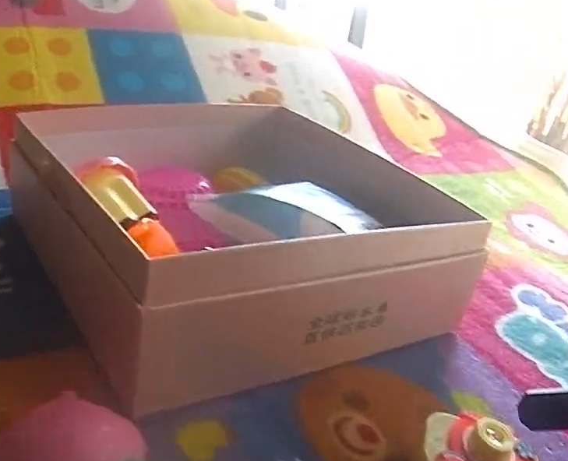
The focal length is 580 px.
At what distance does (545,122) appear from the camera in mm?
1757

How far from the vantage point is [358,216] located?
31.1 centimetres

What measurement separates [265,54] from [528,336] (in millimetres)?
412

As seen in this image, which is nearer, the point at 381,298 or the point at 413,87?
the point at 381,298

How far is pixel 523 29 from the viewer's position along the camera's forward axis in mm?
2026

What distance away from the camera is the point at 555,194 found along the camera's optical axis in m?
0.667

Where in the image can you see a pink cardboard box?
[306, 307]

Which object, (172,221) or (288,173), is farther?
(288,173)

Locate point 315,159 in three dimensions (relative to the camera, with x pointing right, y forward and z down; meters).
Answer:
(0.022, 0.396, -0.049)

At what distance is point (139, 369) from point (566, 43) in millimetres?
1874

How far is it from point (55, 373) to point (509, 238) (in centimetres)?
43.8

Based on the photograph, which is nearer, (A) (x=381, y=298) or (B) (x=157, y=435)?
(B) (x=157, y=435)

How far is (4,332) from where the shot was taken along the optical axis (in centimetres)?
23.4

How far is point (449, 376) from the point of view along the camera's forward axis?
0.279 meters

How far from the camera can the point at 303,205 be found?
0.992ft

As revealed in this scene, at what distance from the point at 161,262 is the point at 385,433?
120 millimetres

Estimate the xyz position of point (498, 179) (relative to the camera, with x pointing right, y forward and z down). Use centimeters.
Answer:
(25.5, 66.1, -6.8)

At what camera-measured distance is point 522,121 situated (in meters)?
1.882
